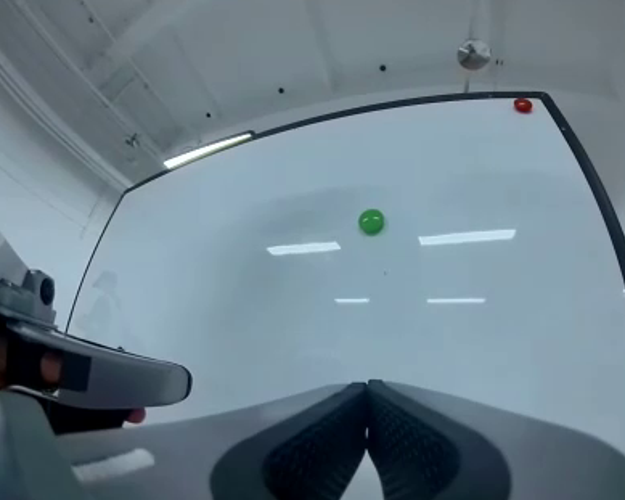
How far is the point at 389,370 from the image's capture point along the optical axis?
188 mm

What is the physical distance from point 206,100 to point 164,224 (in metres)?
2.606

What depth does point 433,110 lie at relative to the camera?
317 mm

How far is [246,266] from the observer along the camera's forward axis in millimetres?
321

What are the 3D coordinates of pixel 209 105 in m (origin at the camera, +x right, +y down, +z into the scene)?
(-1.172, -1.559, 2.457)

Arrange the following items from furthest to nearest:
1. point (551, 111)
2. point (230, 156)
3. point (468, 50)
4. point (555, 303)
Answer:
point (468, 50), point (230, 156), point (551, 111), point (555, 303)

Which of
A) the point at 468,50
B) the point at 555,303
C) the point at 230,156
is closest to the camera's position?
the point at 555,303

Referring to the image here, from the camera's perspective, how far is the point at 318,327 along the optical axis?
23.7 centimetres

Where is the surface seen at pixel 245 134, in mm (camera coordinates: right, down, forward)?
(-552, -900, 1850)

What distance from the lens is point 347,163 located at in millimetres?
332

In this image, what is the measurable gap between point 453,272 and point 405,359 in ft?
0.305

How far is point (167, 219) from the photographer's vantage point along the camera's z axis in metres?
0.490

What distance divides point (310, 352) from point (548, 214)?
0.941 ft

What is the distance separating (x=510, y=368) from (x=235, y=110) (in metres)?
3.020

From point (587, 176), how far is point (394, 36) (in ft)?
7.009

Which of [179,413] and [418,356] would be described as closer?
[418,356]

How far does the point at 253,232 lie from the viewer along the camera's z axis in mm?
346

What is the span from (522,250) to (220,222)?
1.347 ft

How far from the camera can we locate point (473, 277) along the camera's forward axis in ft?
0.623

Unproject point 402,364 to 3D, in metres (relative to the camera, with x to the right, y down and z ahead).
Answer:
(0.074, 0.099, 0.186)

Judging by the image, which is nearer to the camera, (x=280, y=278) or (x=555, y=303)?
(x=555, y=303)

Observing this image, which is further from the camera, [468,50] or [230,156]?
[468,50]

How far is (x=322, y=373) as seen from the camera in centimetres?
21.4
